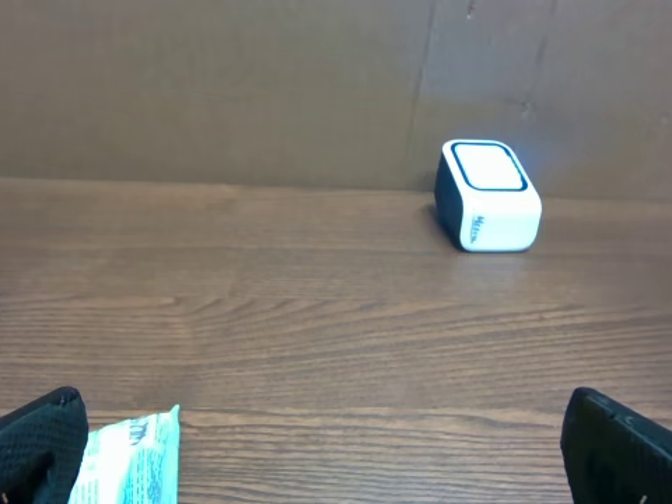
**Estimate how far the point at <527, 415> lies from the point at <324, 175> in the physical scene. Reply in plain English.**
Approximately 40.1 cm.

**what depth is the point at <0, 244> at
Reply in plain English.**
43.6 cm.

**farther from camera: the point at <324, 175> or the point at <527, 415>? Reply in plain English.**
My answer is the point at <324, 175>.

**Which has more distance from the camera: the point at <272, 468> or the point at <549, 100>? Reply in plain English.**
The point at <549, 100>, I'd say.

